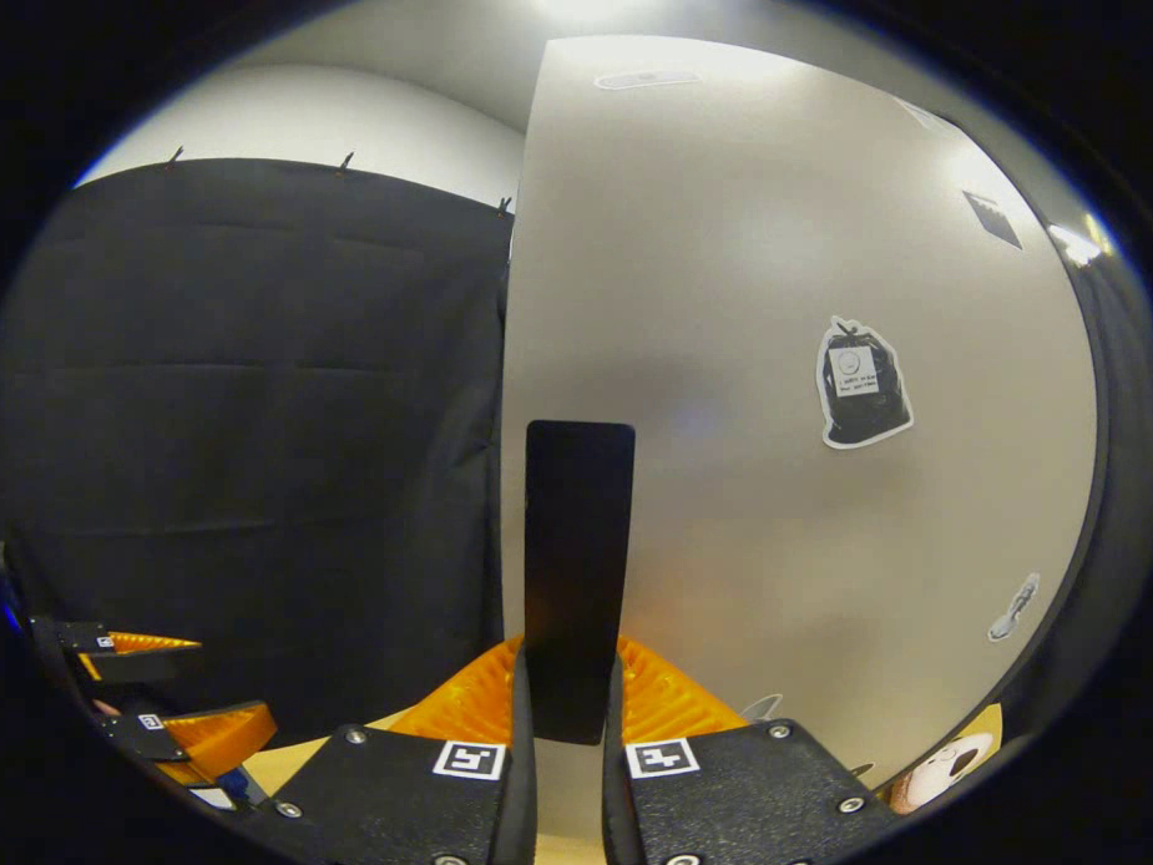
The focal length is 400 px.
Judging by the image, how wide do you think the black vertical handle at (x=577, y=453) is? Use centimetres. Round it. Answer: 3 centimetres
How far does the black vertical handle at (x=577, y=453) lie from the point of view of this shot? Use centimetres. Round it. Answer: 11 centimetres
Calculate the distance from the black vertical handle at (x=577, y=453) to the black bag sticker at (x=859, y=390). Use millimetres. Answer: 109 millimetres
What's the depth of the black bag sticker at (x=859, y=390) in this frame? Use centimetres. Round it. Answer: 12 centimetres
